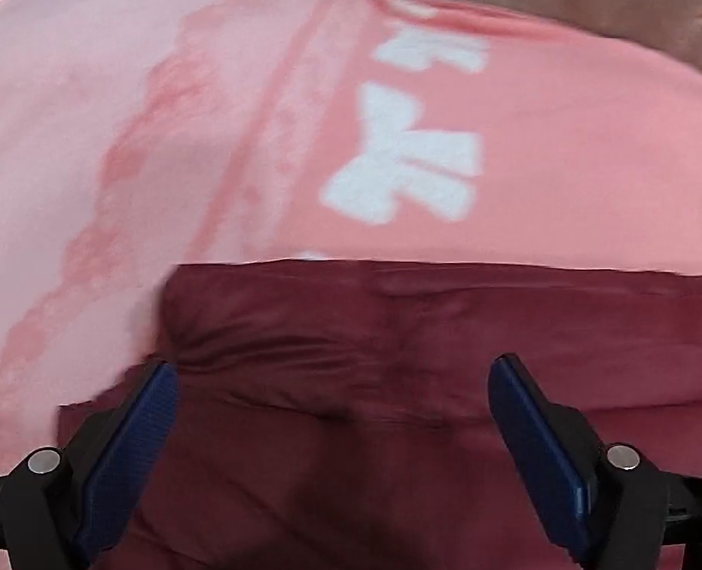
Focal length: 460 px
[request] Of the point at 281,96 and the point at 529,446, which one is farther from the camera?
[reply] the point at 281,96
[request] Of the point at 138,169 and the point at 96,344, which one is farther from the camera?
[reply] the point at 138,169
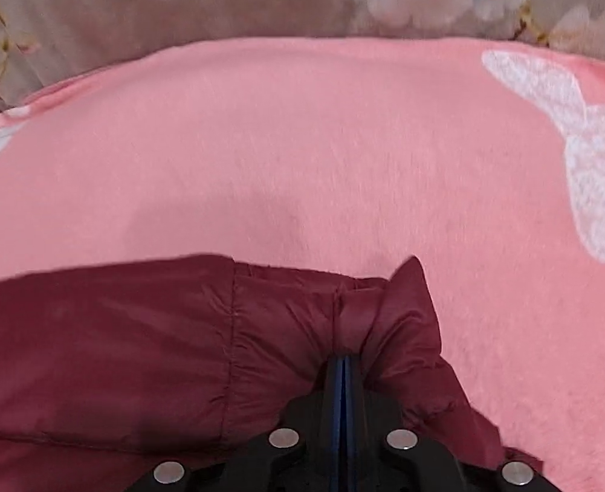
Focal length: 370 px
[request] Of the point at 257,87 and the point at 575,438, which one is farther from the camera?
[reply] the point at 257,87
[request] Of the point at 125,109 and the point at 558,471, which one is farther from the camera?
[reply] the point at 125,109
